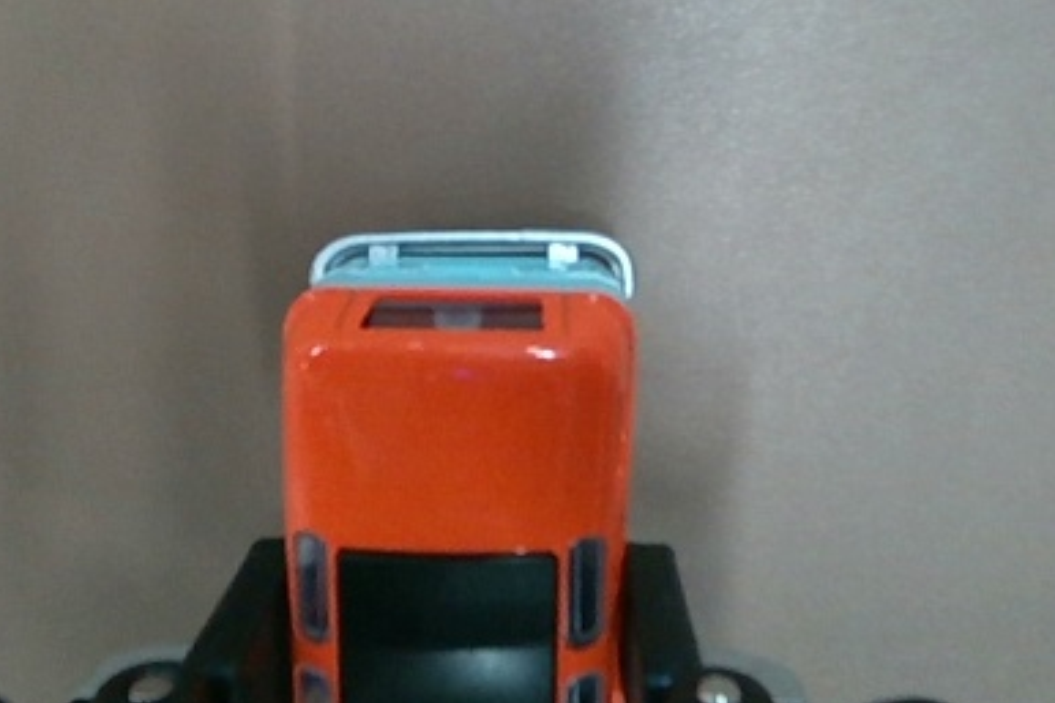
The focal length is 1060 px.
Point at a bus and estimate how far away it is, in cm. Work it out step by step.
Pixel: (457, 359)
Opposite edges: (288, 551), (624, 551)
Apparent size = 624 − 288 = 336 px
Physical size ≈ 4.3 cm
Distance from the camera = focal length × physical size ÷ apparent size = 1060 × 4.3 ÷ 336 = 13.6 cm
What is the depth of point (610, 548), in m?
0.137
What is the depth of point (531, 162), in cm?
17.8
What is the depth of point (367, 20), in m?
0.175
